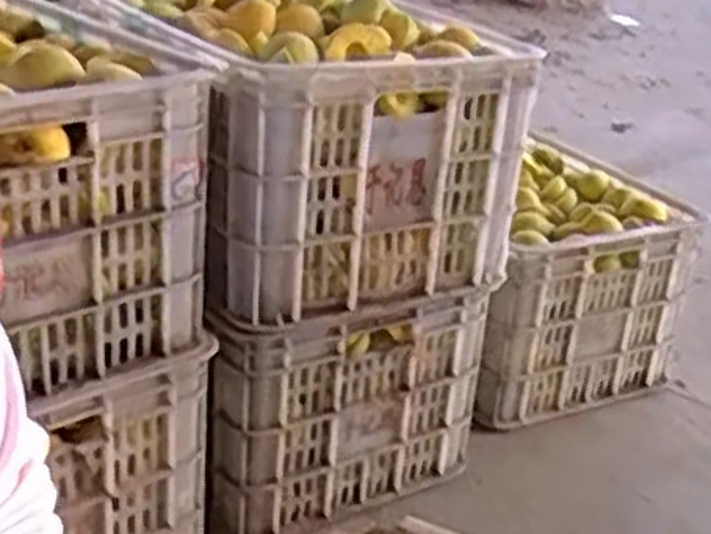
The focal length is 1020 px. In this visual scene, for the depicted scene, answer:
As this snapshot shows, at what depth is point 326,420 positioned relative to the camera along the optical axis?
44.28 inches

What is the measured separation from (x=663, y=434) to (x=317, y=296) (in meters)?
0.635

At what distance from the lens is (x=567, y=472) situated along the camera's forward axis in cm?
131.5

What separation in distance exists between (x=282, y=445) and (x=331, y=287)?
192mm

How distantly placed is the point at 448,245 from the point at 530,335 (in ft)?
0.990

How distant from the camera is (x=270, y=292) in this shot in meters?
1.003

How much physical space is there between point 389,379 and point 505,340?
0.239 m

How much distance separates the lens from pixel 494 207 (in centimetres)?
110.8

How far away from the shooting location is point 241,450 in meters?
1.082

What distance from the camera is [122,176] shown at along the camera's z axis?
0.852 metres

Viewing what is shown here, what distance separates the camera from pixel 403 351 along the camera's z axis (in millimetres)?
1149

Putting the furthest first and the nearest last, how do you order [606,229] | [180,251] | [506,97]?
[606,229]
[506,97]
[180,251]

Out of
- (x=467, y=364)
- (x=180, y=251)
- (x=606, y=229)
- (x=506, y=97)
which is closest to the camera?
(x=180, y=251)

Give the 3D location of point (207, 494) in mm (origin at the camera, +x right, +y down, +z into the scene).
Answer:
(-159, 244, 1101)

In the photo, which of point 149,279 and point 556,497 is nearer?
point 149,279

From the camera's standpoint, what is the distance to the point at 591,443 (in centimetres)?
136.8

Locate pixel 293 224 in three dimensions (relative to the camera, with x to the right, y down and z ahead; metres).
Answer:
(-0.060, -0.041, 0.983)

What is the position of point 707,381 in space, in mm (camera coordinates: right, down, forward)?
(538, 175, 1553)

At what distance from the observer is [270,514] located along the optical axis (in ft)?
3.688

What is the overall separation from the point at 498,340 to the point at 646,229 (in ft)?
0.858

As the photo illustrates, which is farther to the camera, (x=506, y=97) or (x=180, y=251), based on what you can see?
(x=506, y=97)

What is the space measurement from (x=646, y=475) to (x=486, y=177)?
0.489 m

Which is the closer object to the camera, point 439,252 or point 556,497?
point 439,252
